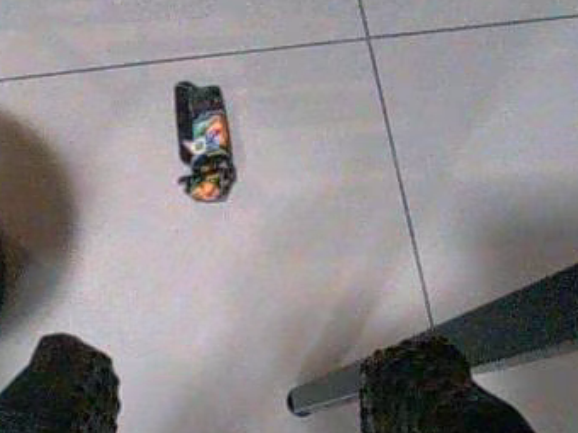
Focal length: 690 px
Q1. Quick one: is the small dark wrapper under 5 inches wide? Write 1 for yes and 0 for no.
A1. 1

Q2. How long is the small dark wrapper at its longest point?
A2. About 4.8 inches.

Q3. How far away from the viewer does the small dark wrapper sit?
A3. About 26.6 inches.

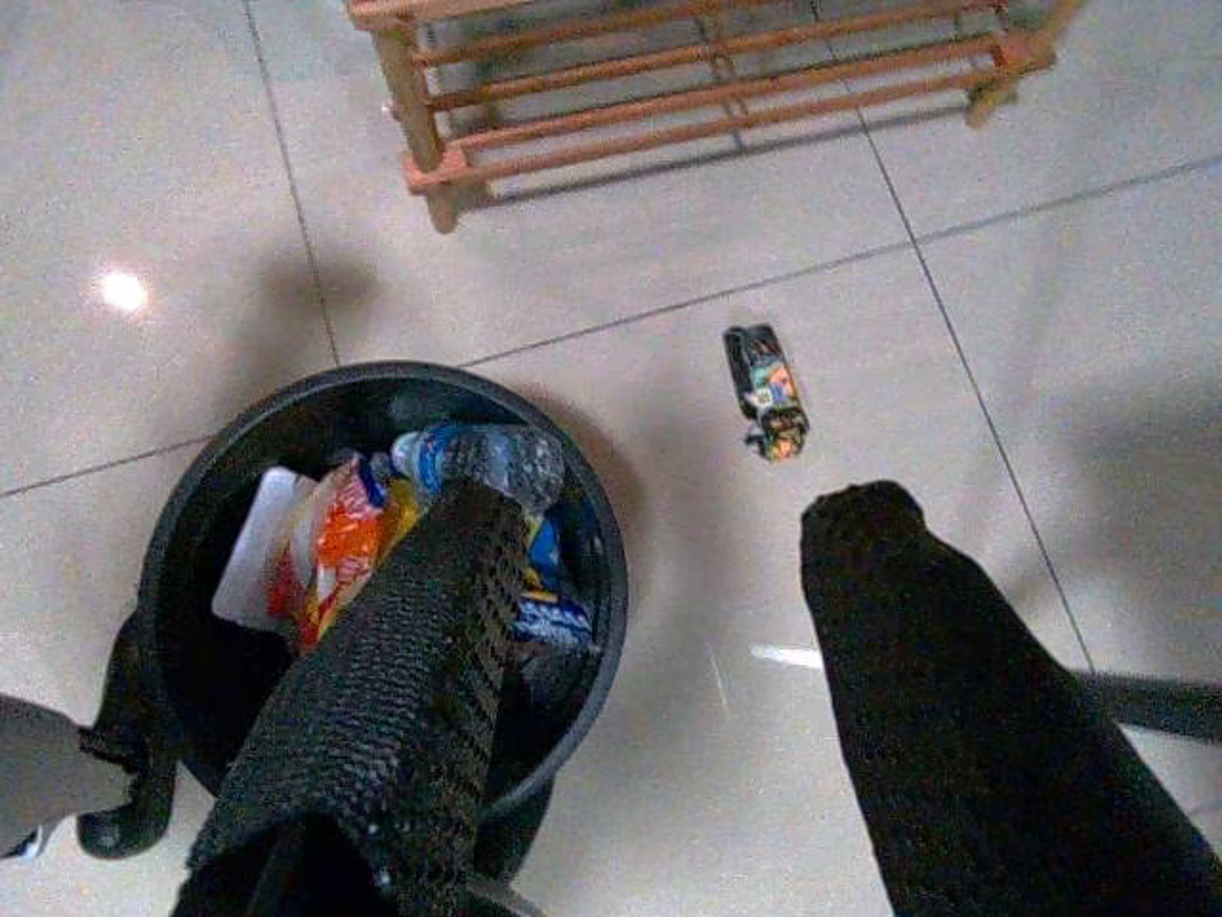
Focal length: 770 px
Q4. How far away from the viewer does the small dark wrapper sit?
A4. About 26.4 inches.

